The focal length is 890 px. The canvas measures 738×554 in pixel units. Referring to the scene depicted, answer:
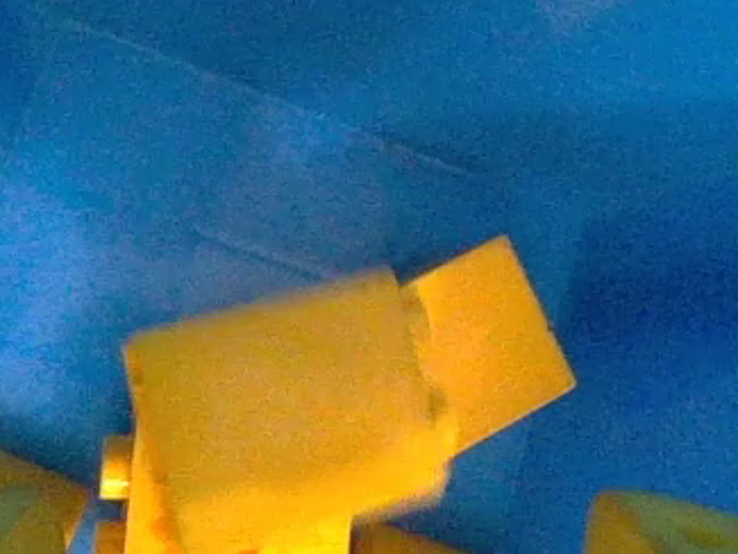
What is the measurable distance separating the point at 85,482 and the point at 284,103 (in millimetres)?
87

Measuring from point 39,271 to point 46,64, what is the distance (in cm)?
4.2

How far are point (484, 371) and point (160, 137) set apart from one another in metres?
0.08

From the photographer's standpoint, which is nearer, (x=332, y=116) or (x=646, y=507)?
(x=646, y=507)

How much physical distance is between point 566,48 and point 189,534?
0.284 feet

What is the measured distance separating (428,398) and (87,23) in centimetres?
10.7

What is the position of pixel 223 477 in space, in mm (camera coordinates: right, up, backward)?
(-19, -27, -118)

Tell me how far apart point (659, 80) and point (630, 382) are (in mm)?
63

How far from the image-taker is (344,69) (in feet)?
0.53

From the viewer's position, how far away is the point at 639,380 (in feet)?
0.55

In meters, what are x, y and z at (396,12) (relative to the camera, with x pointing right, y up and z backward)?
(0.004, 0.041, -0.134)

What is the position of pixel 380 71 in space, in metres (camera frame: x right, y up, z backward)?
(0.002, 0.037, -0.158)

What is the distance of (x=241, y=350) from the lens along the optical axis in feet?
0.40

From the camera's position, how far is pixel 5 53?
0.473 ft

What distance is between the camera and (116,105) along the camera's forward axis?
17.9 centimetres

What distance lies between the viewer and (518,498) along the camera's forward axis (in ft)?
0.64

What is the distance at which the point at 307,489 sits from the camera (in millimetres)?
122

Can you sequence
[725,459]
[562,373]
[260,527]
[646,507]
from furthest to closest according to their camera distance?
[562,373], [725,459], [260,527], [646,507]

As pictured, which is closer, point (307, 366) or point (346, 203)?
point (307, 366)

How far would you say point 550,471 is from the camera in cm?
18.7

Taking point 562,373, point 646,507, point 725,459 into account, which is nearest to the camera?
point 646,507

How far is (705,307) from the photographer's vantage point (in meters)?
0.16

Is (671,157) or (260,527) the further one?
(671,157)
